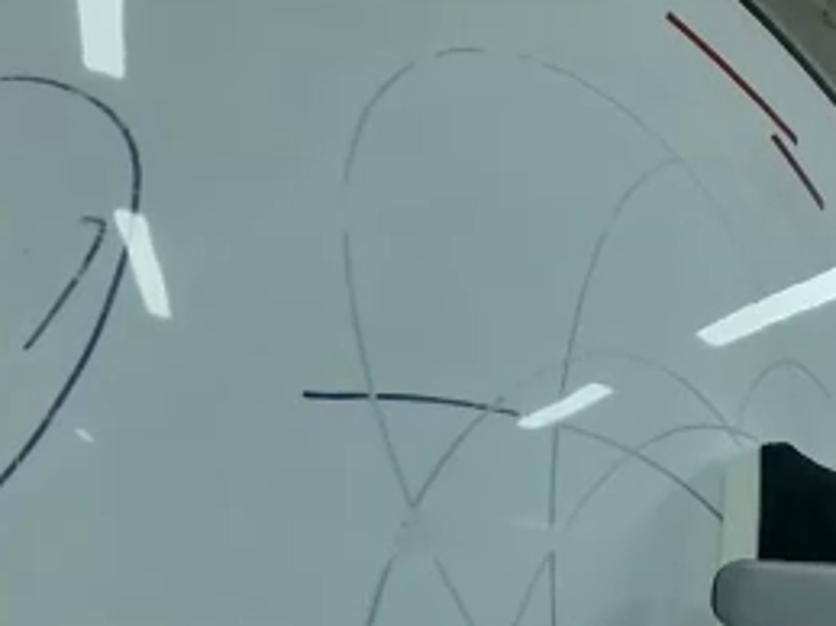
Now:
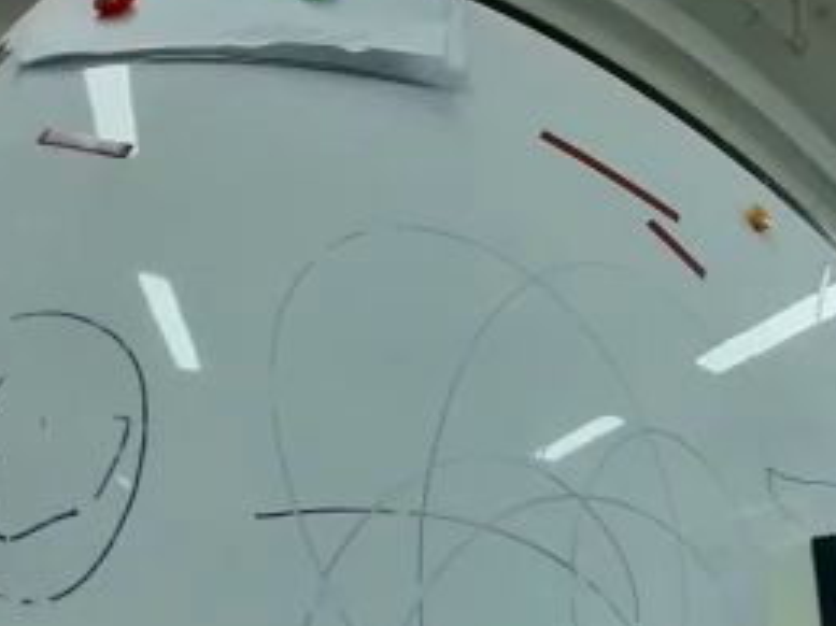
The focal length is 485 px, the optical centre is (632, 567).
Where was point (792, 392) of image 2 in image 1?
out of view
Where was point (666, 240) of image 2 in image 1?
[789, 160]
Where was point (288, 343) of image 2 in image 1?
[376, 154]
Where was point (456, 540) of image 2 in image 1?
[598, 467]
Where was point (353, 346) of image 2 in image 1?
[467, 178]
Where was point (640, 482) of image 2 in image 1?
[783, 422]
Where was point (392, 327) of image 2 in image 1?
[518, 167]
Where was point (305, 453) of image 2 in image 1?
[391, 309]
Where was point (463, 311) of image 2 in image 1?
[602, 172]
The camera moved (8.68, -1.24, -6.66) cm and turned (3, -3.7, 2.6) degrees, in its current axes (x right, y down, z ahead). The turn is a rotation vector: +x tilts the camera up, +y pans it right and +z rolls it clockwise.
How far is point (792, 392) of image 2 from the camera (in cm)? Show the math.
Same point in image 1: out of view, so can't triangulate
Estimated depth: about 42.2 cm
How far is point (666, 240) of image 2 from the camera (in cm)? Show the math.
Same point in image 1: (789, 160)
Lens distortion: too large to triangulate
Estimated depth: about 34.8 cm
